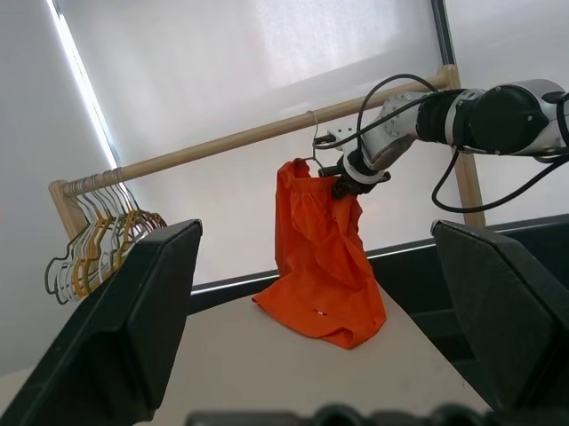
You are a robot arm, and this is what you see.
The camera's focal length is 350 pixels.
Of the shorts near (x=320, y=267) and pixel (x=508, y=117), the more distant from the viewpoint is the shorts near (x=320, y=267).
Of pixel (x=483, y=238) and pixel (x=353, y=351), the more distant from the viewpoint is pixel (x=353, y=351).
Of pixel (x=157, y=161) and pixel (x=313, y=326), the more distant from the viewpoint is pixel (x=157, y=161).
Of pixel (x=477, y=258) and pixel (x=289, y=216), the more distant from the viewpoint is pixel (x=289, y=216).
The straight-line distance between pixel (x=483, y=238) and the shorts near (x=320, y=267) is 23.7 inches.
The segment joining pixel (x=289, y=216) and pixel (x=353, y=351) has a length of 12.7 inches.
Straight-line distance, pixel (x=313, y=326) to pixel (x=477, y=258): 19.1 inches.
